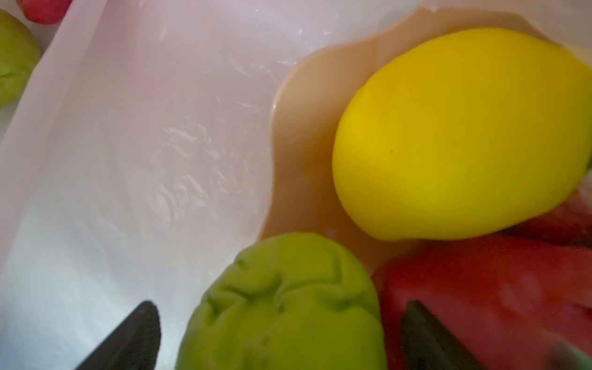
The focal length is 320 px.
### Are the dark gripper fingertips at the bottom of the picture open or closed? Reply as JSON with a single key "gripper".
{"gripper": "open"}

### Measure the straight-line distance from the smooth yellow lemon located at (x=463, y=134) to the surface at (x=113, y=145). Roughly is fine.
About 19 cm

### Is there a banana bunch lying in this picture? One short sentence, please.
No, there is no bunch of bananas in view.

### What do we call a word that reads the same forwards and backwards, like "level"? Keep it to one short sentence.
It is called a palindrome.

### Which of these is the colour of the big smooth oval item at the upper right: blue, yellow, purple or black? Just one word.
Yellow

